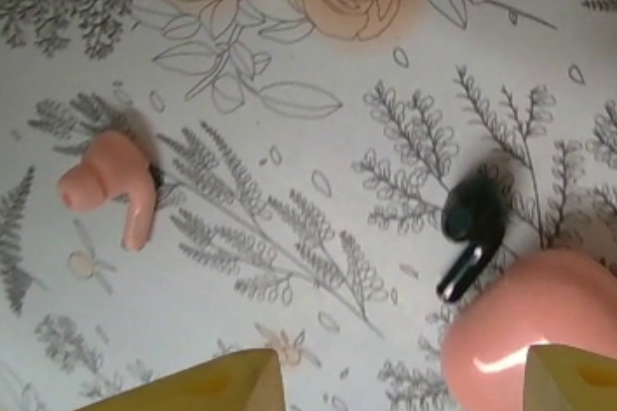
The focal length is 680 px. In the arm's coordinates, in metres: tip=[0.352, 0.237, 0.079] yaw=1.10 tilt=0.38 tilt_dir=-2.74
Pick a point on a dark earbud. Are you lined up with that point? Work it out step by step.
Dark earbud: at (473, 215)
Going straight down, the gripper lands at: (471, 245)
Error right in the image: about 0.000 m
Error up in the image: about 0.006 m
Image right, in the arm's axes = (cos(yaw), sin(yaw)) = (cos(1.10), sin(1.10)) = (0.454, 0.891)
Image up, in the arm's axes = (-sin(yaw), cos(yaw)) = (-0.891, 0.454)
Move = error right * image right + error up * image up = 0.000 * (0.454, 0.891) + 0.006 * (-0.891, 0.454) = (-0.005, 0.003) m
Target = tip + move = (0.352, 0.237) + (-0.005, 0.003) = (0.347, 0.240) m
Length of the move = sqrt((-0.005)^2 + 0.003^2) = 0.006 m
Lined up (within 0.02 m)? 0.006 < 0.02, so yes
